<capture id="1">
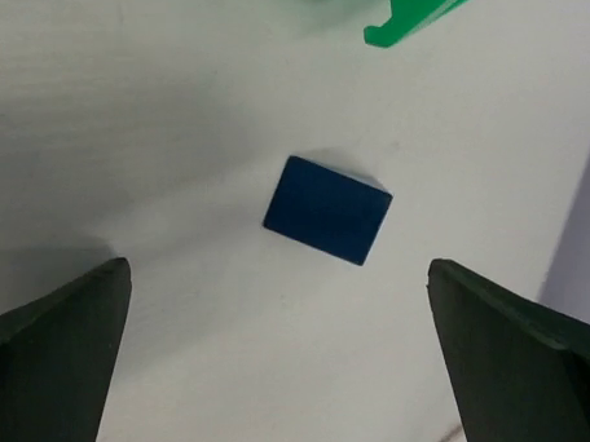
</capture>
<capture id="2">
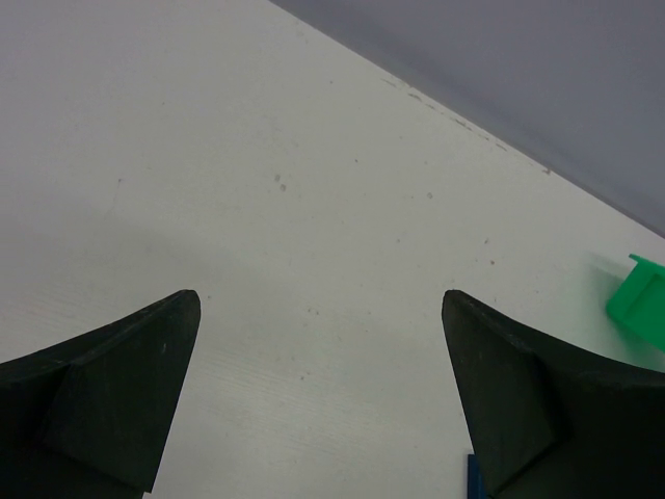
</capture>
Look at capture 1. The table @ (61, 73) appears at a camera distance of 12 centimeters.
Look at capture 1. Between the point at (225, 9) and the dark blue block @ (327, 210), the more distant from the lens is the dark blue block @ (327, 210).
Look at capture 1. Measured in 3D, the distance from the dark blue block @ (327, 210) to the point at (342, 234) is 1 centimeter.
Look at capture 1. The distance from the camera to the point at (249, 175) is 17 centimeters.
